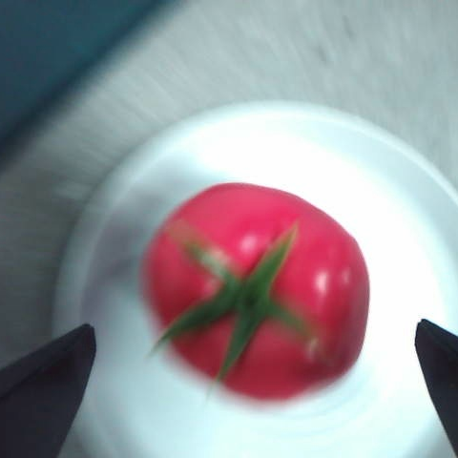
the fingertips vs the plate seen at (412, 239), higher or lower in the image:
lower
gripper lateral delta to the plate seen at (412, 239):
7.5 centimetres right
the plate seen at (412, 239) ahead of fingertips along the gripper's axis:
9.3 centimetres
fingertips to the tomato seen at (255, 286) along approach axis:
2.3 centimetres
